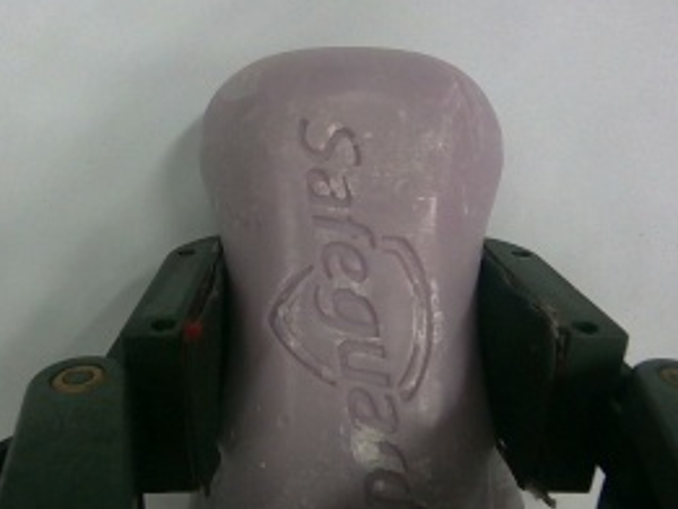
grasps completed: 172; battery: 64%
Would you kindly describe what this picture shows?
A mauve Safeguard soap bar with a narrowed middle is positioned between two dark gripper jaws against a pale, plain background.

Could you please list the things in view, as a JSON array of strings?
["mauve bar of soap", "dark gripper jaws", "pale plain surface"]

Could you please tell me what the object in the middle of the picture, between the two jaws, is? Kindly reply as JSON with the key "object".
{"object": "bar of soap"}

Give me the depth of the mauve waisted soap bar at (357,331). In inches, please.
3.2 inches

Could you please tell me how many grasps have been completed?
172 grasps have been completed.

